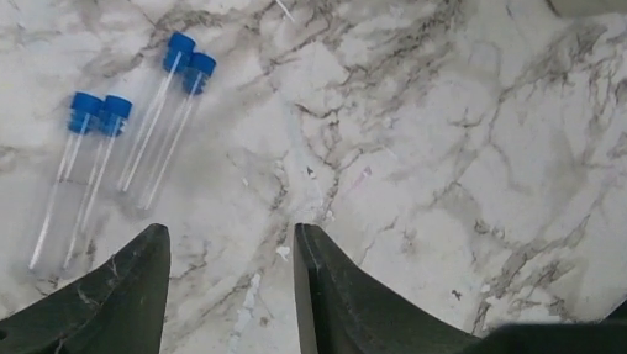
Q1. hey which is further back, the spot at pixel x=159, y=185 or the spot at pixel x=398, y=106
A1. The spot at pixel x=398, y=106

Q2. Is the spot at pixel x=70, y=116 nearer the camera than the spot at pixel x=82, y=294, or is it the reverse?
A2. The spot at pixel x=82, y=294

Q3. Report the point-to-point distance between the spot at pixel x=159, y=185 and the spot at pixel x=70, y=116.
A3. 5.3 cm

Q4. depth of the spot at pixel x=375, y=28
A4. 32.1 cm

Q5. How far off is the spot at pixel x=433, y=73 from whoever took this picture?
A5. 34.4 cm

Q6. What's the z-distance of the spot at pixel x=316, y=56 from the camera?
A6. 30.0 cm

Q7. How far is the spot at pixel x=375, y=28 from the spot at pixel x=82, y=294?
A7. 26.6 cm

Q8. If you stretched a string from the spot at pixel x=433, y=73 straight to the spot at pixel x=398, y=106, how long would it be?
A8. 3.7 cm

